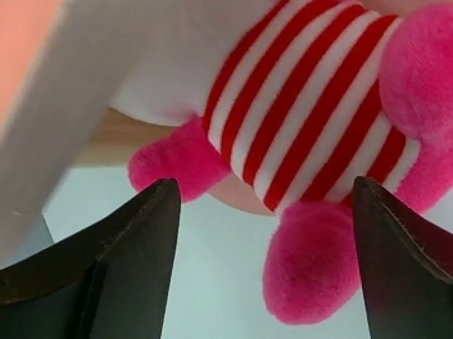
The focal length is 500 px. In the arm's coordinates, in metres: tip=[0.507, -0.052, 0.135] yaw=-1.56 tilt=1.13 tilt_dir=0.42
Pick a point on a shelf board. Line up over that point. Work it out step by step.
Shelf board: pixel (89, 36)
Going straight down, the gripper lands at: (263, 191)
Gap right in the picture ≈ 0.038 m, ignoring height (the point only appears left of the landing spot because of the viewpoint)
Gap up in the picture ≈ 0.022 m
Picture right, in the arm's axes = (cos(yaw), sin(yaw)) = (cos(-1.56), sin(-1.56)) = (0.011, -1.000)
Picture up, in the arm's axes = (-sin(yaw), cos(yaw)) = (1.000, 0.011)
Move = gap right × picture right + gap up × picture up = 0.038 × (0.011, -1.000) + 0.022 × (1.000, 0.011) = (0.022, -0.038) m
New position = tip + move = (0.507, -0.052) + (0.022, -0.038) = (0.529, -0.090) m
Distance to move = √(0.022² + (-0.038)²) = 0.044 m
Lined up to begin with (within 0.02 m)? 0.044 ≥ 0.02, so no
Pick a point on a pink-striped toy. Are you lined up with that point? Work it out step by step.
Pink-striped toy: pixel (313, 99)
Going straight down, the gripper lands at: (263, 191)
Gap right in the picture ≈ 0.007 m
Gap up in the picture ≈ 0.029 m
Picture right, in the arm's axes = (cos(yaw), sin(yaw)) = (cos(-1.56), sin(-1.56)) = (0.011, -1.000)
Picture up, in the arm's axes = (-sin(yaw), cos(yaw)) = (1.000, 0.011)
Move = gap right × picture right + gap up × picture up = 0.007 × (0.011, -1.000) + 0.029 × (1.000, 0.011) = (0.029, -0.007) m
New position = tip + move = (0.507, -0.052) + (0.029, -0.007) = (0.536, -0.059) m
Distance to move = √(0.029² + (-0.007)²) = 0.030 m
Lined up (within 0.02 m)? 0.030 ≥ 0.02, so no
